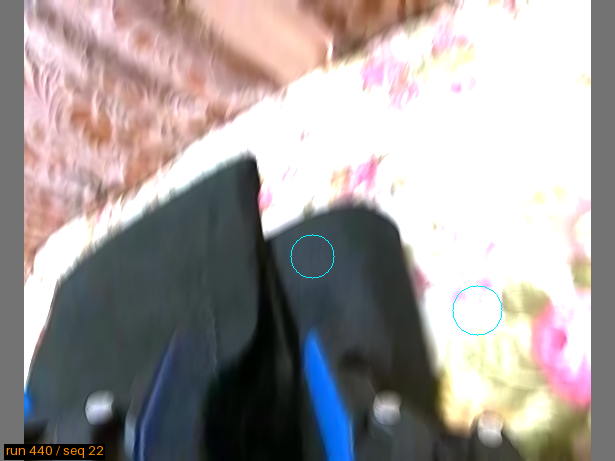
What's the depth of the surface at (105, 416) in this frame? 6.8 cm
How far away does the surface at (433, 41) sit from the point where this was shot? 36.7 cm
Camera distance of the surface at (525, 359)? 13.0 cm
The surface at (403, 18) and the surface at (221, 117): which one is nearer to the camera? the surface at (403, 18)
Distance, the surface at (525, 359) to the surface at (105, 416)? 16.1 cm
